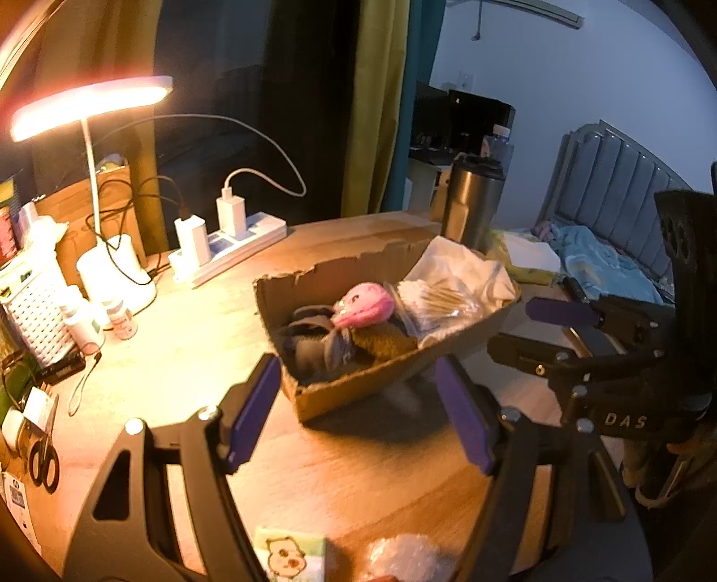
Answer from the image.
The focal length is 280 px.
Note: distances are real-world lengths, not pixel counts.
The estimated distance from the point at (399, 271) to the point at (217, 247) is 10.0 in.
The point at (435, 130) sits 55.6 in from the camera.
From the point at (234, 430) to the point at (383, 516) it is 6.3 in.
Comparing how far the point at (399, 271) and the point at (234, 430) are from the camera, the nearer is the point at (234, 430).
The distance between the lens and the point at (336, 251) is 16.7 in.
